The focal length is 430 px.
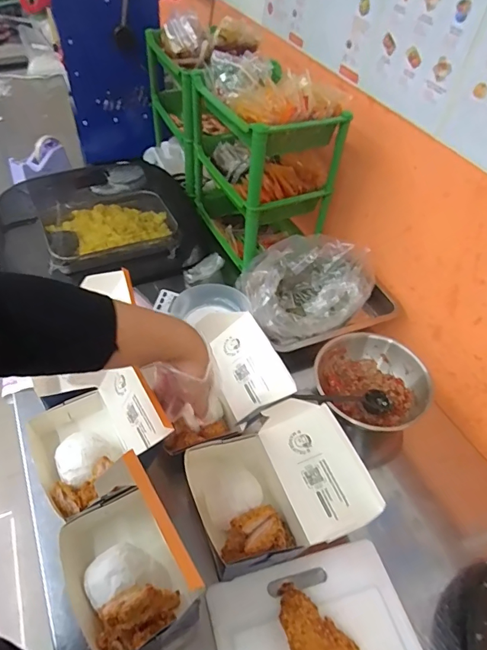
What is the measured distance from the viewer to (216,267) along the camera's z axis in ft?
3.231

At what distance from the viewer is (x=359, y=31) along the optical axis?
0.842 meters

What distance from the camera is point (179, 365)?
0.528m

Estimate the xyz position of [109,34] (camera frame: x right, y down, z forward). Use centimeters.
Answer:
(-32.8, -70.7, 107.9)

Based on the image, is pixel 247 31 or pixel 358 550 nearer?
pixel 358 550

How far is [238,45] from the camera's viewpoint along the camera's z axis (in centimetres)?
89.3

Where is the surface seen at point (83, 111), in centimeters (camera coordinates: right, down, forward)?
(-44.4, -59.1, 121.0)

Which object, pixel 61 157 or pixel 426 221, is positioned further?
pixel 61 157

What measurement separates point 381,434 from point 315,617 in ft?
1.159

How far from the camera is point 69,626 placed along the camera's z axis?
51.1cm

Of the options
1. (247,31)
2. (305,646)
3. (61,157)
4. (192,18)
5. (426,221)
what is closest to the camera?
(305,646)

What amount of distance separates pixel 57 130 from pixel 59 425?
1.357 m

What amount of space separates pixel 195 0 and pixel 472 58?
0.982 meters

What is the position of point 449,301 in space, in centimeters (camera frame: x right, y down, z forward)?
(37.3, -4.0, 79.1)

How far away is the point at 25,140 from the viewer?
5.581 feet

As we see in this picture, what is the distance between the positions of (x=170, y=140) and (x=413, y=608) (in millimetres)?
1359

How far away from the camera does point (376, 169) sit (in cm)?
87.6

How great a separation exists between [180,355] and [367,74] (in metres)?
0.691

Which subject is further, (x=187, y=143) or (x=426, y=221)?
(x=187, y=143)

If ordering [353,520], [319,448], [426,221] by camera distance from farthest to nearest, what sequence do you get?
[426,221] > [319,448] > [353,520]

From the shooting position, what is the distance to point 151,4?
1049mm

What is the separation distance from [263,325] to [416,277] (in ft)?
1.073

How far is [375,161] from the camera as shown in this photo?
87.7 centimetres
